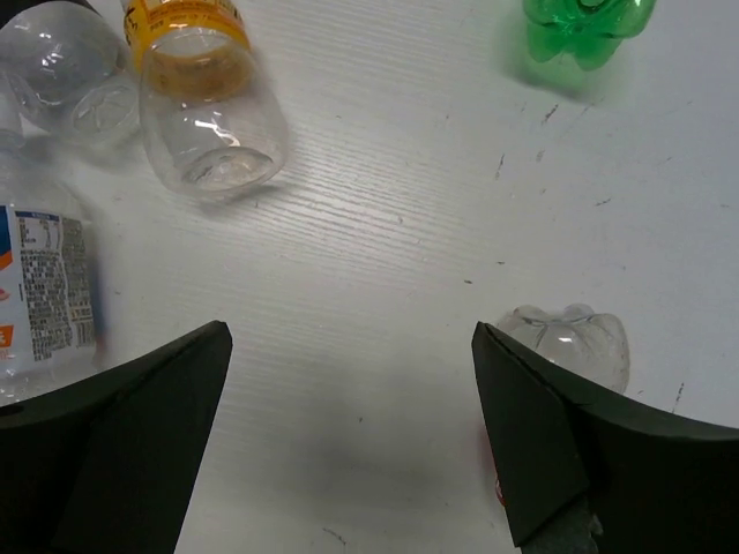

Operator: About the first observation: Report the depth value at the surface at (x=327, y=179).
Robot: That's 25.5 centimeters.
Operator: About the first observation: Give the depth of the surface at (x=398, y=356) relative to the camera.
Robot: It's roughly 25.5 centimeters from the lens.
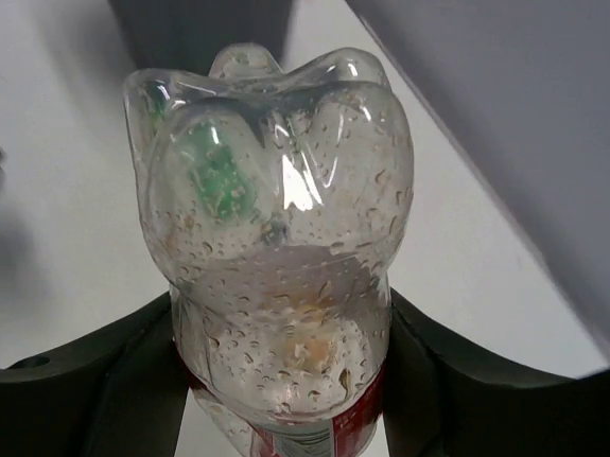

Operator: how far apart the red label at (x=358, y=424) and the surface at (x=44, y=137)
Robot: I'd say 54.2 centimeters.
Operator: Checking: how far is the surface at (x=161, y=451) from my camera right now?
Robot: Depth: 10.6 centimeters.
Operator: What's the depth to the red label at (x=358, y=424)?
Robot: 10.8 centimeters, roughly.
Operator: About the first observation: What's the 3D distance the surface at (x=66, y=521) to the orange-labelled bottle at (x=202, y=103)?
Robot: I get 20.9 centimeters.
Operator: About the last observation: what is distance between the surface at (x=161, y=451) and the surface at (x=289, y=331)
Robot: Looks like 5.0 centimeters.
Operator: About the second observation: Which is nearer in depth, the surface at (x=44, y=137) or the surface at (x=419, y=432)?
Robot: The surface at (x=419, y=432) is nearer.
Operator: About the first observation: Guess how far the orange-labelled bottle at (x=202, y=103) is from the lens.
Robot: I'd estimate 23.1 centimeters.
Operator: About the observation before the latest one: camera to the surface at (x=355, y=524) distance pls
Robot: Close to 25.3 centimeters.
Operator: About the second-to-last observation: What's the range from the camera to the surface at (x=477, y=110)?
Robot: Depth: 25.9 centimeters.
